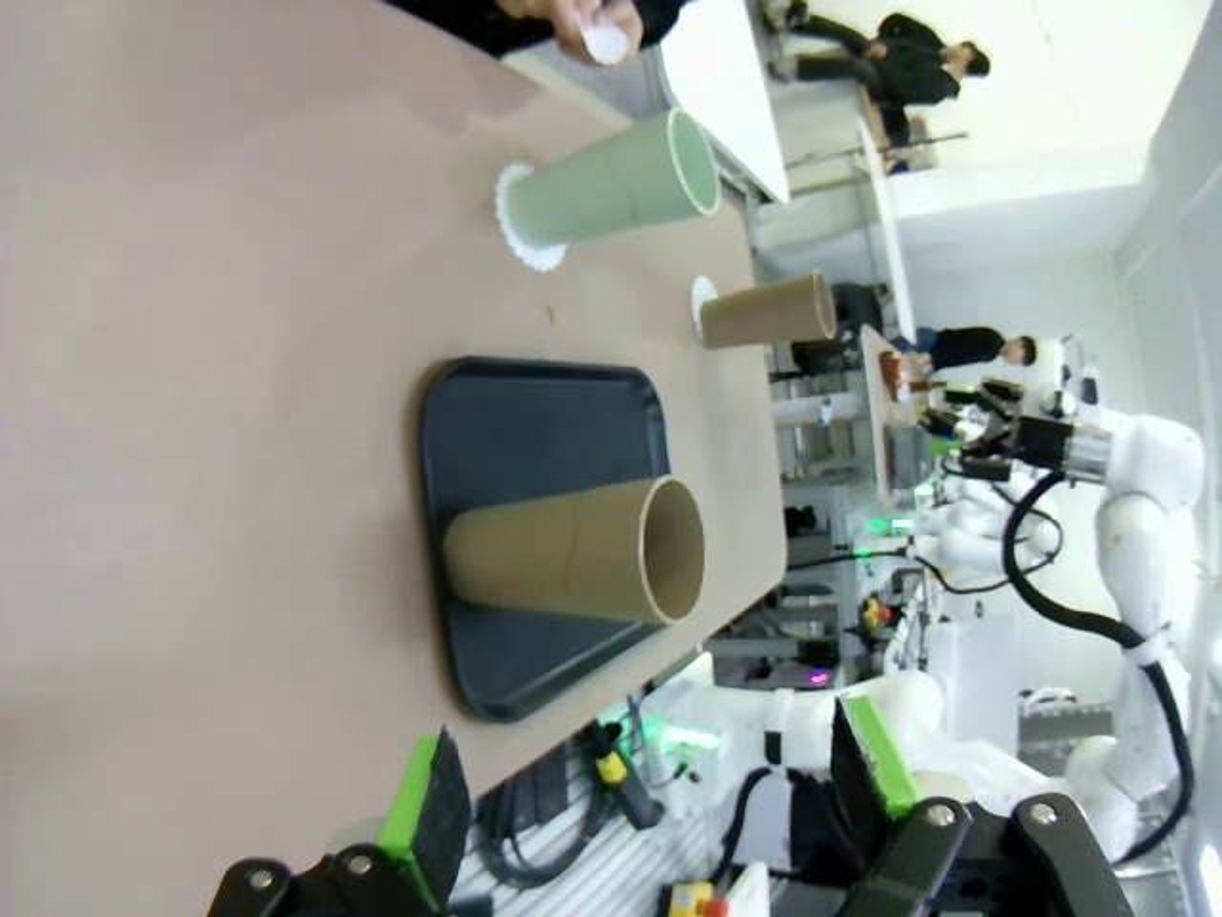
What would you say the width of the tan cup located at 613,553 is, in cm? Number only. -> 7.1
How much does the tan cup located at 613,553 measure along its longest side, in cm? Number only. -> 16.7
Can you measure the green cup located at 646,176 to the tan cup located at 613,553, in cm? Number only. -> 27.8
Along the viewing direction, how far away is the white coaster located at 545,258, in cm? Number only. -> 58.5
